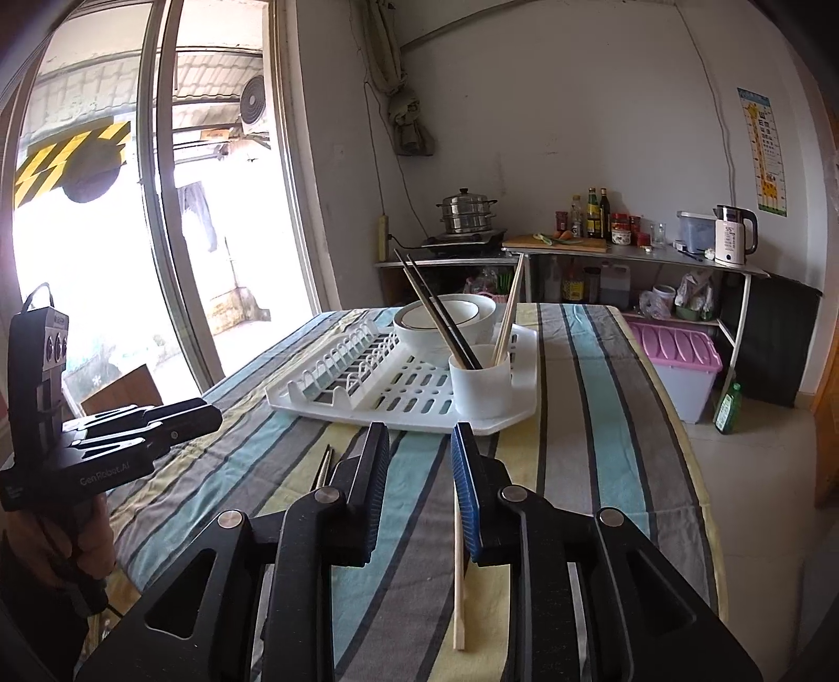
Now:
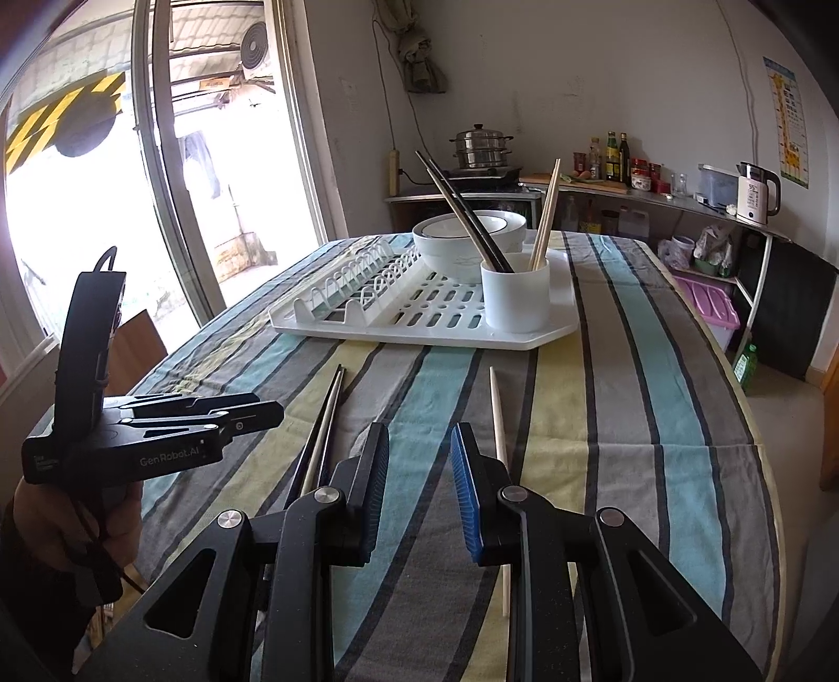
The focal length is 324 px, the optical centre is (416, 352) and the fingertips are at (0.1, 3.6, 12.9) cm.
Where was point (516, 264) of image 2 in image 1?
[482, 357]
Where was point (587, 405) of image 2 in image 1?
[537, 482]
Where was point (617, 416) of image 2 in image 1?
[563, 491]
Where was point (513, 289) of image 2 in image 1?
[476, 385]
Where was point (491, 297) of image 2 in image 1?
[458, 390]
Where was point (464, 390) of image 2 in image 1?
[432, 471]
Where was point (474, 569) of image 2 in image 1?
[432, 614]
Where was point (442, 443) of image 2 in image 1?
[411, 517]
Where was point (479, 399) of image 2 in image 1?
[444, 479]
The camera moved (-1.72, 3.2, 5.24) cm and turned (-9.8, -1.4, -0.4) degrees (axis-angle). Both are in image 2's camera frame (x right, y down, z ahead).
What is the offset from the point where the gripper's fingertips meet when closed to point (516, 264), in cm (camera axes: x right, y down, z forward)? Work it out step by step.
Same point in image 1: (482, 357)
Lens distortion: too large to triangulate
Depth by eye ≈ 31.5 cm
Right of the camera ≈ 10.3 cm
Down from the camera ≈ -9.0 cm
From the fingertips = (right, down, depth) − fingertips = (10.3, -9.0, 31.5) − (0.1, 3.6, 12.9) = (10.2, -12.6, 18.6) cm
Would closing now pinch that exact spot? no
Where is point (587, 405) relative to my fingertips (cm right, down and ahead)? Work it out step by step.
Same point in image 1: (537, 482)
Lens distortion: too large to triangulate
Depth by eye ≈ 22.4 cm
Right of the camera ≈ 13.2 cm
Down from the camera ≈ 4.1 cm
From the fingertips = (right, down, depth) − fingertips = (13.2, 4.1, 22.4) − (0.1, 3.6, 12.9) = (13.1, 0.5, 9.5) cm
Would closing now pinch that exact spot? no
